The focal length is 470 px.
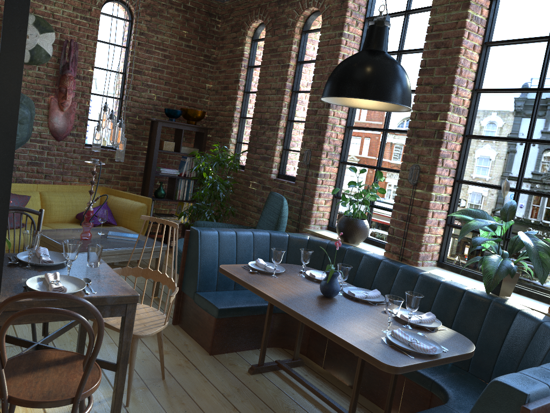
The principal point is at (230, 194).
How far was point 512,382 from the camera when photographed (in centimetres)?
172

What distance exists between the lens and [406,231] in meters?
3.64

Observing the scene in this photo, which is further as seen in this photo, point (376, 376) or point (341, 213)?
point (341, 213)

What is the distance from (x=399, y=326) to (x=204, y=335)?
1456 mm

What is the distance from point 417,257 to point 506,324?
0.84 meters

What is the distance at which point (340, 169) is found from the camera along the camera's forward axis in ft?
15.2

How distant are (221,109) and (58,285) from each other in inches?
166

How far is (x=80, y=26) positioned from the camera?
5.35 metres

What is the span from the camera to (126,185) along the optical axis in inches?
234

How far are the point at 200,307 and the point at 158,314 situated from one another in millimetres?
764

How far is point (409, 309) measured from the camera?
8.58 ft

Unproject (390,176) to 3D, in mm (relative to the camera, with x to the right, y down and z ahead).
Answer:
(1405, -159, 4153)

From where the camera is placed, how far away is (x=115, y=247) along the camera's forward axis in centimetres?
402

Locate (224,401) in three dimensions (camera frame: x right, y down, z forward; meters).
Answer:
(-0.03, 1.24, 2.83)

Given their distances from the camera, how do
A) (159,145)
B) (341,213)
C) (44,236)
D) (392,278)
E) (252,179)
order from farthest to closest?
1. (159,145)
2. (252,179)
3. (341,213)
4. (44,236)
5. (392,278)

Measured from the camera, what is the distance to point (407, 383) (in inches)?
113

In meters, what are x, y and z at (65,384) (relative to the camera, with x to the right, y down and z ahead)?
(-0.68, 0.78, 1.94)

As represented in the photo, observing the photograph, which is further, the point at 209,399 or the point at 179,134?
the point at 179,134

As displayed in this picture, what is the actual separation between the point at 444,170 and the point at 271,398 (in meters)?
2.05

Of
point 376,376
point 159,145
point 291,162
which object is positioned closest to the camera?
point 376,376

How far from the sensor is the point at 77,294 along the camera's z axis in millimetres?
2201

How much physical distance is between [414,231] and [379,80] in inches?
58.6

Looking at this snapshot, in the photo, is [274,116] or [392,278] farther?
[274,116]
